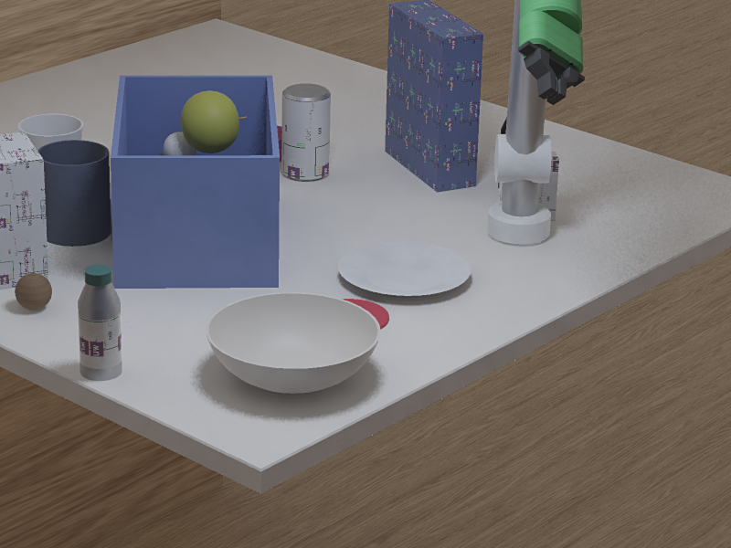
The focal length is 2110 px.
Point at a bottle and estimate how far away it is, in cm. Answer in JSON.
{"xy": [100, 325], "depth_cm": 231.7}
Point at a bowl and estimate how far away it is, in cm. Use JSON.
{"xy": [292, 340], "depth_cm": 242.2}
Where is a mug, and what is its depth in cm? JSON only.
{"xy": [77, 192], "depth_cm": 265.1}
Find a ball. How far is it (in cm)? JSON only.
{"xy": [33, 291], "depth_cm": 248.1}
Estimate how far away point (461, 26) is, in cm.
283.5
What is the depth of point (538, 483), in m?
3.968
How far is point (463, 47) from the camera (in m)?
2.803
